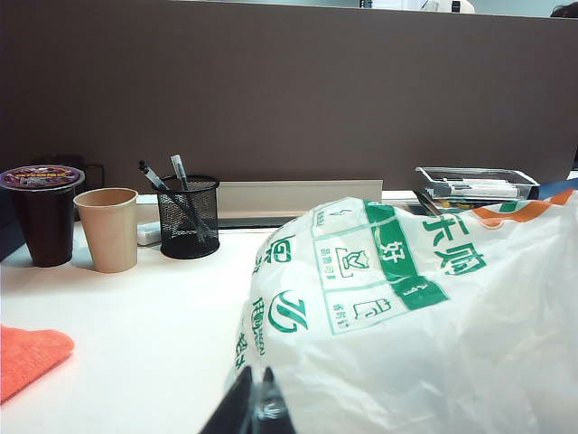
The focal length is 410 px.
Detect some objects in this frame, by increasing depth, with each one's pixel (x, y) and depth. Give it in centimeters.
- orange cloth: [25, 355], 35.8 cm
- dark sealed cup: [42, 196], 48.5 cm
- brown paper cup: [107, 215], 49.1 cm
- pen: [144, 167], 54.7 cm
- black mesh pen holder: [188, 217], 56.7 cm
- pen: [180, 172], 60.6 cm
- white eraser: [147, 233], 60.8 cm
- clear plastic box: [462, 184], 69.3 cm
- black mug: [77, 161], 71.0 cm

